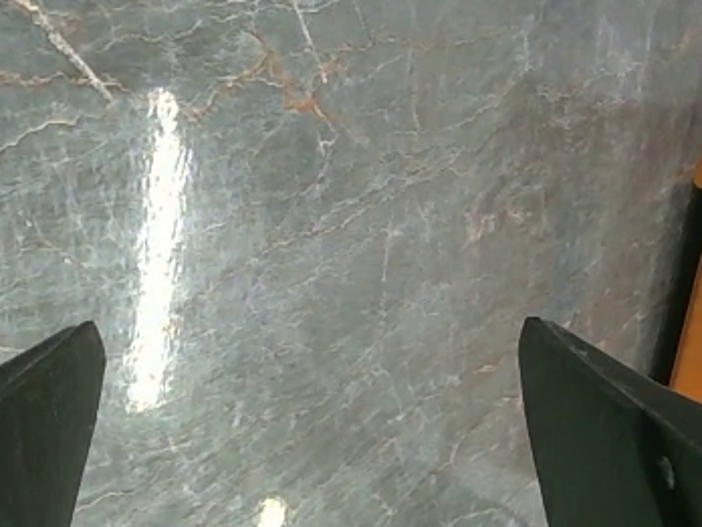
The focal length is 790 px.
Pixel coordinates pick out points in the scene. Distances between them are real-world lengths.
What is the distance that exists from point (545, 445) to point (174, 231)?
0.515 ft

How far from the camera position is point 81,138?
223 millimetres

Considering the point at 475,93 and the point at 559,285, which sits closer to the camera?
the point at 475,93

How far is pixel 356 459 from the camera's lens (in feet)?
1.198

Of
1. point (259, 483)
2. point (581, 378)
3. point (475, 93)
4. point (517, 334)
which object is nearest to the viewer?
point (581, 378)

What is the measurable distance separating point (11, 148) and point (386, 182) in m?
0.163

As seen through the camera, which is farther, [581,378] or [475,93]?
[475,93]

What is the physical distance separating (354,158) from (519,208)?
0.457 feet

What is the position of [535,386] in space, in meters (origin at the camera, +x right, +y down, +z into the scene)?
(0.032, 0.022, 0.141)

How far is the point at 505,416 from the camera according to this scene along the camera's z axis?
1.538 feet

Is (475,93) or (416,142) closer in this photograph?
(416,142)

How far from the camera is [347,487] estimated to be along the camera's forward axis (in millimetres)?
366

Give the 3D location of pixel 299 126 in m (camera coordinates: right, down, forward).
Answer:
(-0.019, -0.050, 0.287)

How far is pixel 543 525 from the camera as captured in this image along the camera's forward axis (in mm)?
556

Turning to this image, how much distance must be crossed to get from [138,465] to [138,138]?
0.112m

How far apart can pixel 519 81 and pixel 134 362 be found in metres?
0.237

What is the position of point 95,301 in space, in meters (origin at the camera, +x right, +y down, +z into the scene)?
(-0.079, 0.012, 0.241)

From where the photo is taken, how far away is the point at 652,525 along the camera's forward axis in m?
0.092

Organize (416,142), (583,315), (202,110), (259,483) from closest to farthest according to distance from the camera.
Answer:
(202,110) → (259,483) → (416,142) → (583,315)

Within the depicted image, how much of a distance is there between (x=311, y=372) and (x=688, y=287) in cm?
45.1

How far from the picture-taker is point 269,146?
0.912 feet

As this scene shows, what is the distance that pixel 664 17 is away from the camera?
1.646 feet

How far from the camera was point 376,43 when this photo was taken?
12.05 inches
